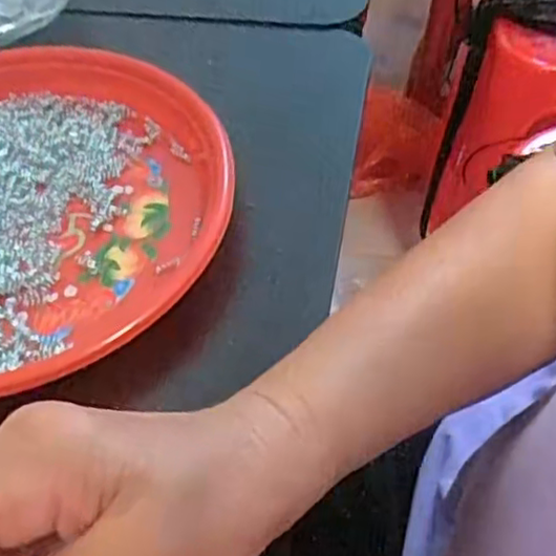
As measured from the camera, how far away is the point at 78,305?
1.133ft

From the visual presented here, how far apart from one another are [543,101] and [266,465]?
874 millimetres

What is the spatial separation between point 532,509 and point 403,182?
46.68 inches

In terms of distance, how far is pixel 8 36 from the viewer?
0.487 meters

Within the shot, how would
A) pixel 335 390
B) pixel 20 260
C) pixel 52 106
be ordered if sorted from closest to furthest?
pixel 335 390
pixel 20 260
pixel 52 106

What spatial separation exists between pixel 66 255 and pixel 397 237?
3.639 feet

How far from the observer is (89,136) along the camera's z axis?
1.357 feet

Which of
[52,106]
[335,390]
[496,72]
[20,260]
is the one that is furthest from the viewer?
[496,72]

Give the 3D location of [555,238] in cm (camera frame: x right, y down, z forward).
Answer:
(12.5, -1.7, 31.8)

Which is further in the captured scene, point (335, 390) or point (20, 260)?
point (20, 260)

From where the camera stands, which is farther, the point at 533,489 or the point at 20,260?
the point at 20,260

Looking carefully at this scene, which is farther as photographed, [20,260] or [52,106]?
[52,106]

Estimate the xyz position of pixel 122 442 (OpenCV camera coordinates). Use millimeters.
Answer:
(-45, 47, 201)

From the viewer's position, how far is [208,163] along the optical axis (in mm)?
387

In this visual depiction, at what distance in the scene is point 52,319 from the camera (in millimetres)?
340

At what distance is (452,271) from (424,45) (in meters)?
1.068

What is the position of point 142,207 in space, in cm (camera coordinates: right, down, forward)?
(-7.4, -3.8, 38.3)

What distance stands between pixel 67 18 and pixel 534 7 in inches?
27.27

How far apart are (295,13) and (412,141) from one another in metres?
0.683

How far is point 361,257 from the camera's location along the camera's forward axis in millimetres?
1358

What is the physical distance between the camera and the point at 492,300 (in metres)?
0.301

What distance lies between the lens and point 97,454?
192 mm

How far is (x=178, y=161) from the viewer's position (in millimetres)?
406
